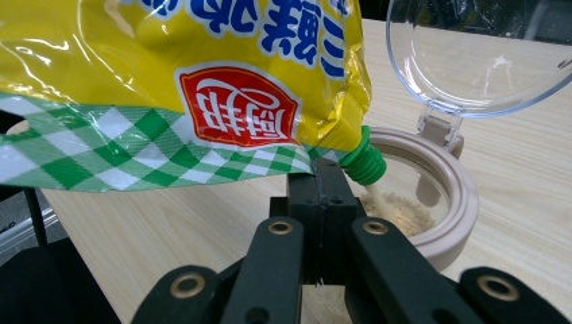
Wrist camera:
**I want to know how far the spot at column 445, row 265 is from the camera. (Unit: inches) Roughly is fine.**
around 4 inches

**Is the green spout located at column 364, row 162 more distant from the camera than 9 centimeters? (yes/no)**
yes

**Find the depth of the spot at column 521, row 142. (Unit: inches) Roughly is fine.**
around 11 inches

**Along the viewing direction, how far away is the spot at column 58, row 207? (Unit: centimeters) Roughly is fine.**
around 27 centimeters

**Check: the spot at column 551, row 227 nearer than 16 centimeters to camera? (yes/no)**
no

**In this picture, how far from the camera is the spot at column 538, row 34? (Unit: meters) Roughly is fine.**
around 0.11 meters

